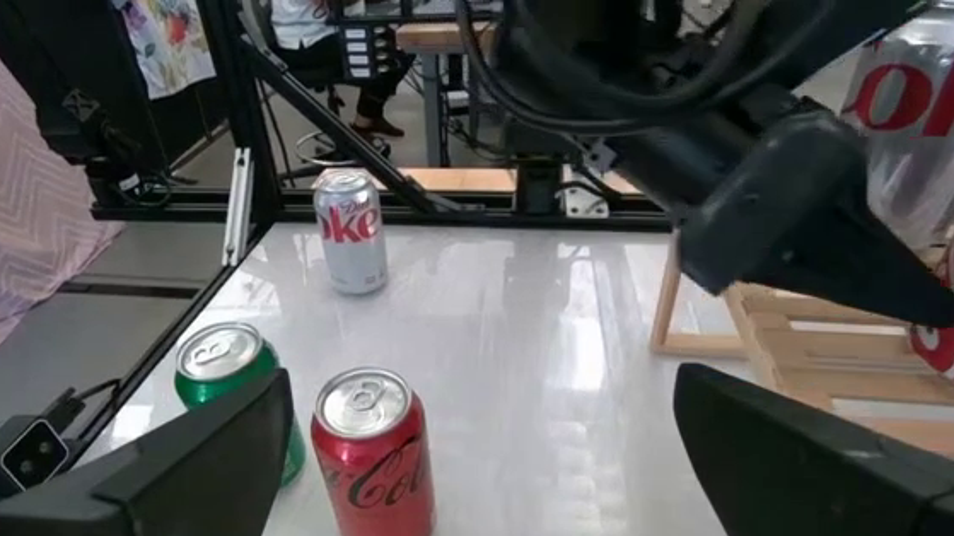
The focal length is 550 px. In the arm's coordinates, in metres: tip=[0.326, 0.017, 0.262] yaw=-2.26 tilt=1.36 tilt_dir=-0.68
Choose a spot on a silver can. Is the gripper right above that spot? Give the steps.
Silver can: at (915, 96)
Spot straight below the gripper: below the picture
Offset right in the picture ≈ 0.169 m
Offset up in the picture ≈ 0.128 m
Picture right, in the arm's axes = (cos(yaw), sin(yaw)) = (cos(-2.26), sin(-2.26)) = (-0.636, -0.772)
Picture up, in the arm's axes = (-sin(yaw), cos(yaw)) = (0.772, -0.636)
Move = offset right * picture right + offset up * picture up = 0.169 * (-0.636, -0.772) + 0.128 * (0.772, -0.636) = (-0.009, -0.212) m
Target = tip + move = (0.326, 0.017) + (-0.009, -0.212) = (0.317, -0.195) m
Length of the move = sqrt((-0.009)^2 + (-0.212)^2) = 0.212 m
Lined up (within 0.02 m)? 0.212 >= 0.02, so no
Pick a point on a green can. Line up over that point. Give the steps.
Green can: at (227, 357)
Spot straight below the gripper: below the picture
Offset right in the picture ≈ -0.147 m
Offset up in the picture ≈ 0.195 m
Picture right, in the arm's axes = (cos(yaw), sin(yaw)) = (cos(-2.26), sin(-2.26)) = (-0.636, -0.772)
Picture up, in the arm's axes = (-sin(yaw), cos(yaw)) = (0.772, -0.636)
Move = offset right * picture right + offset up * picture up = -0.147 * (-0.636, -0.772) + 0.195 * (0.772, -0.636) = (0.244, -0.011) m
Target = tip + move = (0.326, 0.017) + (0.244, -0.011) = (0.570, 0.006) m
Length of the move = sqrt(0.244^2 + (-0.011)^2) = 0.244 m
Lined up already (within 0.02 m)? 0.244 >= 0.02, so no
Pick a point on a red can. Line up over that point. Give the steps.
Red can: at (369, 432)
Spot straight below the gripper: below the picture
Offset right in the picture ≈ -0.050 m
Offset up in the picture ≈ 0.128 m
Picture right, in the arm's axes = (cos(yaw), sin(yaw)) = (cos(-2.26), sin(-2.26)) = (-0.636, -0.772)
Picture up, in the arm's axes = (-sin(yaw), cos(yaw)) = (0.772, -0.636)
Move = offset right * picture right + offset up * picture up = -0.050 * (-0.636, -0.772) + 0.128 * (0.772, -0.636) = (0.131, -0.043) m
Target = tip + move = (0.326, 0.017) + (0.131, -0.043) = (0.457, -0.026) m
Length of the move = sqrt(0.131^2 + (-0.043)^2) = 0.138 m
Lined up already (within 0.02 m)? 0.138 >= 0.02, so no
